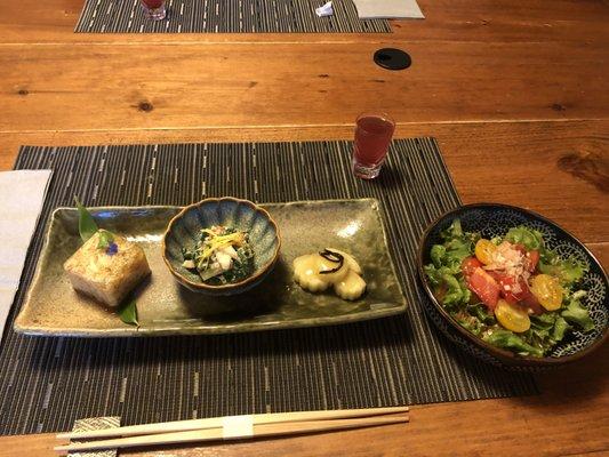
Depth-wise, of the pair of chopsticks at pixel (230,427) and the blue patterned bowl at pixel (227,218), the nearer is the pair of chopsticks.
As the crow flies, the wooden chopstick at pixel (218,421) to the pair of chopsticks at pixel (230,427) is 9 mm.
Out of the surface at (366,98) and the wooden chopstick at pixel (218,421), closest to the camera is the wooden chopstick at pixel (218,421).
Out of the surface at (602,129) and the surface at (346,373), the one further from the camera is the surface at (602,129).
